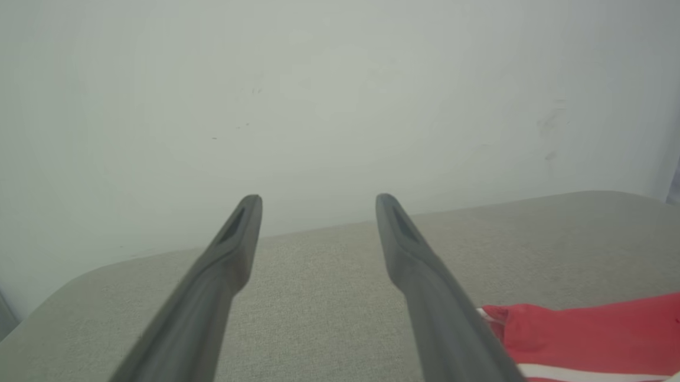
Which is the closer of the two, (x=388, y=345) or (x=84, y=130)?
(x=388, y=345)

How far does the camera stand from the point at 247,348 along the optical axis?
0.287m

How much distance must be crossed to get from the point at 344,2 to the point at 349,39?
0.237 ft

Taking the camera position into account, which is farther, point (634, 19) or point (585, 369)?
point (634, 19)

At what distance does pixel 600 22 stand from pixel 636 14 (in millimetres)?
114

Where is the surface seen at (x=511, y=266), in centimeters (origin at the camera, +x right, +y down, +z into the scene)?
(21.9, 9.7, 37.5)

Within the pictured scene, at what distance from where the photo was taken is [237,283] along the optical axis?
0.083m

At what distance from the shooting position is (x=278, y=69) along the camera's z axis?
0.597 metres

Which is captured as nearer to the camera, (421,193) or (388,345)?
(388,345)

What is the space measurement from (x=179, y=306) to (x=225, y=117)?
2.013 ft

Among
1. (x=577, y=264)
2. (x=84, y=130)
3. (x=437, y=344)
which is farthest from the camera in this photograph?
(x=84, y=130)

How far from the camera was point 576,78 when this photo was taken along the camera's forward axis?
2.393 feet

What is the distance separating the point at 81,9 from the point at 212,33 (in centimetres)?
24.8

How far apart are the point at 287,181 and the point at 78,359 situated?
470 mm

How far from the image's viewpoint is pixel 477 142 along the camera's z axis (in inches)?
29.21

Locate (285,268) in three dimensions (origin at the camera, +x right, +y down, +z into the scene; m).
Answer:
(-0.078, 0.110, 0.410)

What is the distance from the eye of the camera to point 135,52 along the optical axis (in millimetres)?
538

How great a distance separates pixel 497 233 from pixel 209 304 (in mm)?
484

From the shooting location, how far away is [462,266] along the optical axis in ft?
1.258

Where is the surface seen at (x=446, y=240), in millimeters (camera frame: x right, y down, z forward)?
(163, 76, 451)

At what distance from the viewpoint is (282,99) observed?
2.029 feet

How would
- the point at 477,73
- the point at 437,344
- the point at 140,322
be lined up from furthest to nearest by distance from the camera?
the point at 477,73 > the point at 140,322 > the point at 437,344

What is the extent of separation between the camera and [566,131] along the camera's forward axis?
30.61 inches
